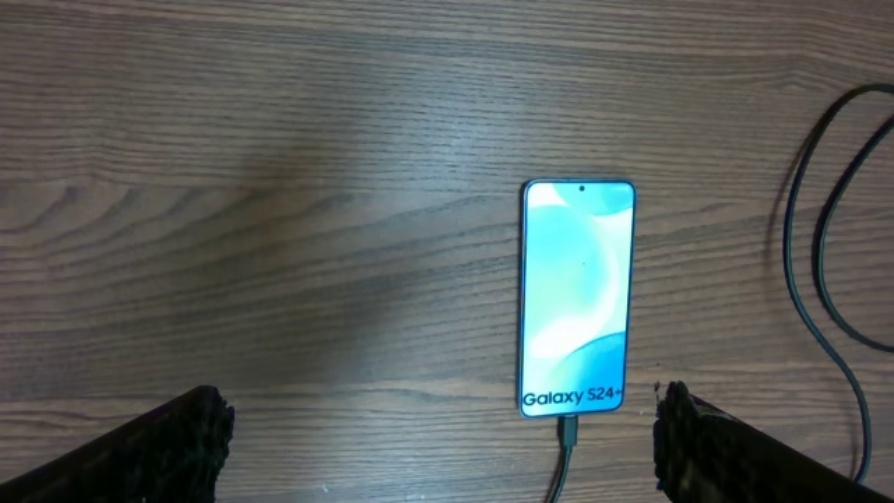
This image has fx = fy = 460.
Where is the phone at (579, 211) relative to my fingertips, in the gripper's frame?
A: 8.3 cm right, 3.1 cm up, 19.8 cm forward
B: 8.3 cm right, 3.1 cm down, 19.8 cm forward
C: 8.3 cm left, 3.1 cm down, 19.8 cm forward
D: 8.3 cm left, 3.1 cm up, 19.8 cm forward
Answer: B
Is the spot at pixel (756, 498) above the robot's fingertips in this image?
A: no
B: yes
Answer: A
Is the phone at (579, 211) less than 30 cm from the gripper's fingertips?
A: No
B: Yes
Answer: B
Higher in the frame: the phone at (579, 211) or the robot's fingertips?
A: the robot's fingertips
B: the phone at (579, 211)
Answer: B
